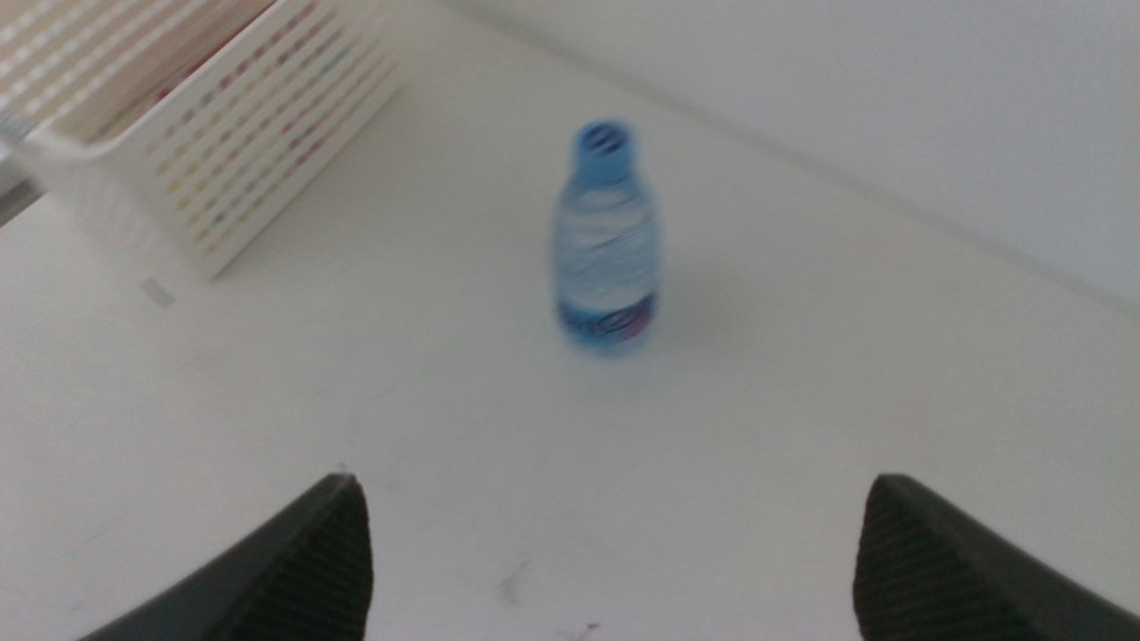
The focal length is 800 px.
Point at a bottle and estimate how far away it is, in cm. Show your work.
Location: (608, 243)
Opposite edges: (553, 237), (658, 237)
Apparent span = 658 − 553 = 105 px
True span ≈ 6.0 cm
Distance = focal length × true span ÷ apparent span = 800 × 6.0 ÷ 105 = 45.7 cm
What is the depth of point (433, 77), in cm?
67.7
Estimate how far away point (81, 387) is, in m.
0.538
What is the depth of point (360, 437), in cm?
51.1
